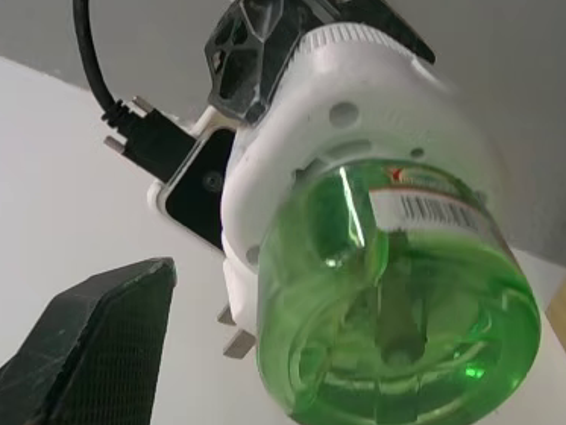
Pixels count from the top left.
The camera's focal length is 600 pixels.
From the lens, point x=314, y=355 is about 10.6 cm away.
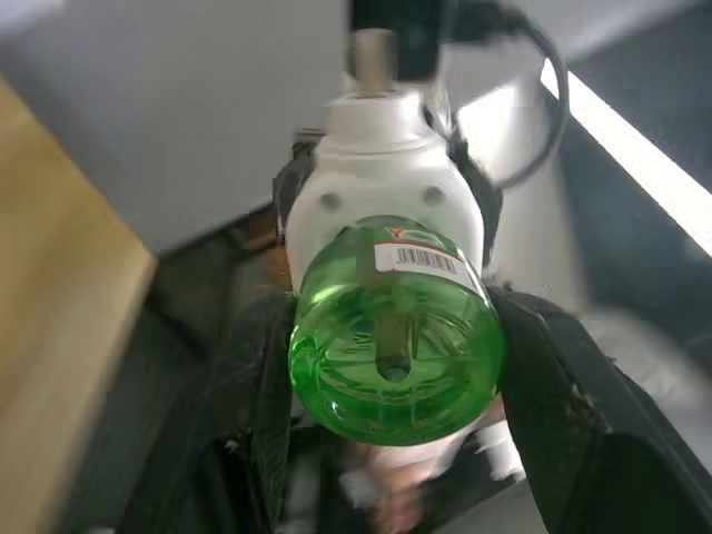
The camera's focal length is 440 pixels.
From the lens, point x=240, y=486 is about 6.0 cm away.
